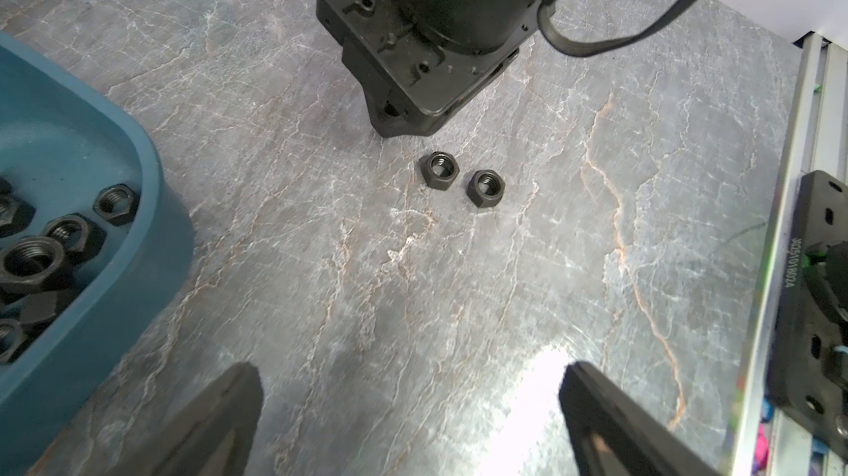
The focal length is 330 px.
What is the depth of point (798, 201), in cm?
25.7
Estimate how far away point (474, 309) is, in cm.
18.9
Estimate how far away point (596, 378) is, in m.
0.083
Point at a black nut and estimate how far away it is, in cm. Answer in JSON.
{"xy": [485, 186], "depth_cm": 22.2}
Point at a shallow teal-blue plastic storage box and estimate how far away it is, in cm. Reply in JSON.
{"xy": [19, 121], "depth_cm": 18.2}
